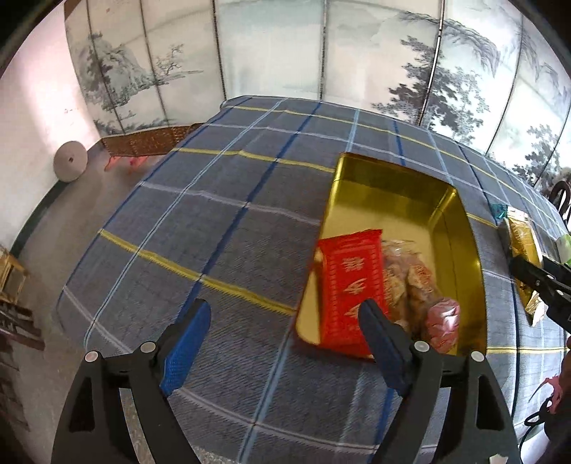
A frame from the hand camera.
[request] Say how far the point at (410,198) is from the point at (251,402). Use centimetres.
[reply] around 31.6 centimetres
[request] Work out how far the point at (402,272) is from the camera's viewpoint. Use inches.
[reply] around 7.3 inches
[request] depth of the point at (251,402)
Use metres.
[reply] around 0.143 metres
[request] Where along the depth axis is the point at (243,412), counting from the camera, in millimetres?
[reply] around 138 millimetres
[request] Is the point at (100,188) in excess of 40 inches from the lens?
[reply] yes
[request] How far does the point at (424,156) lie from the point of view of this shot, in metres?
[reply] around 0.363 metres
